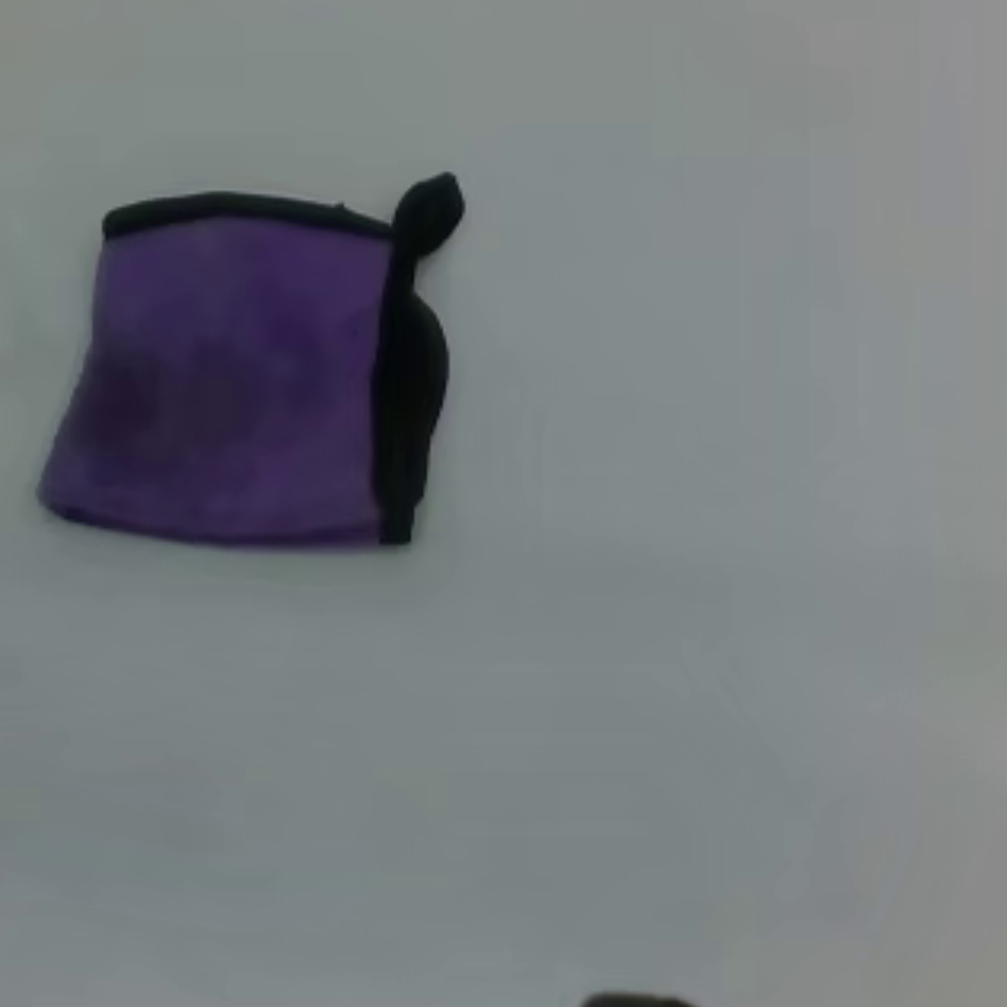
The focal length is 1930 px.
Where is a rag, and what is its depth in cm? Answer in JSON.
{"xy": [231, 393], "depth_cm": 58.7}
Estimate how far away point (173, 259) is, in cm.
60.8
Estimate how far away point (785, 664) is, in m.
0.538
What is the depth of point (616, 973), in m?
0.496
